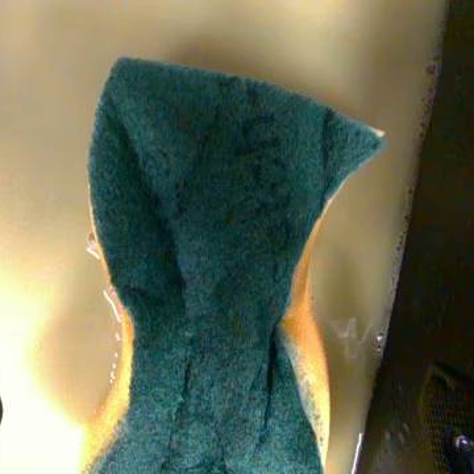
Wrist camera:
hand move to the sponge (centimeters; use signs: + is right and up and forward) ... (0.4, 4.5, 2.9)
